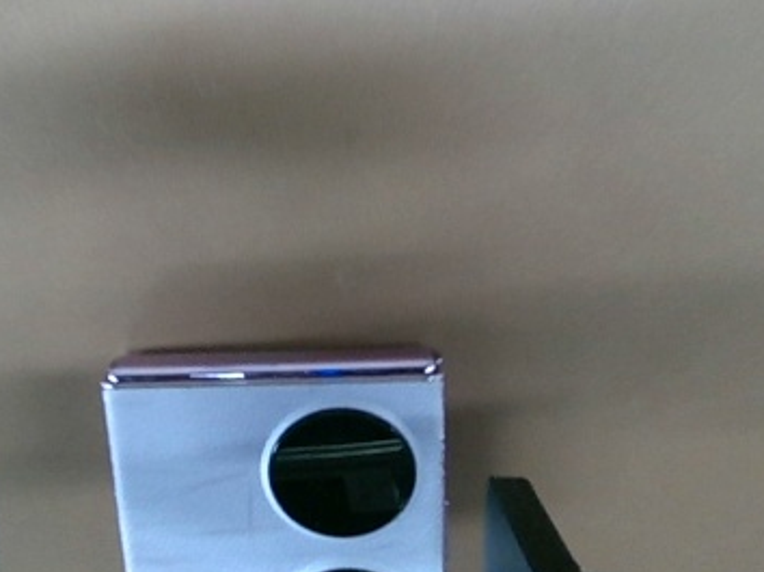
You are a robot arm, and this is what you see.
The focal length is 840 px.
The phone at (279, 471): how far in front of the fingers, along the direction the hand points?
approx. 0.5 in
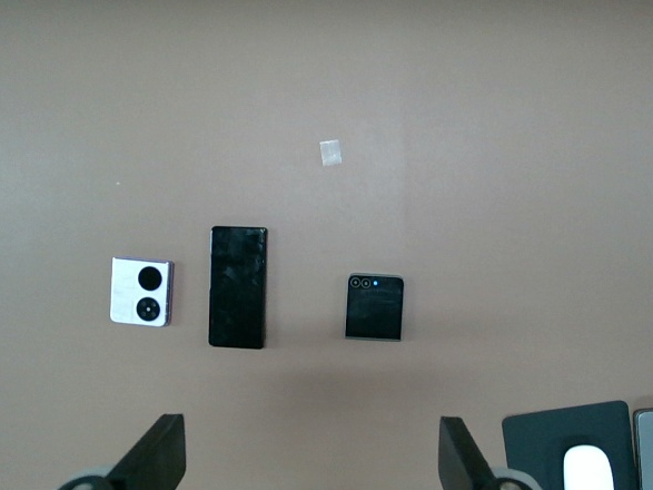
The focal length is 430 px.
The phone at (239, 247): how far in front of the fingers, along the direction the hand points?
approx. 15.4 in
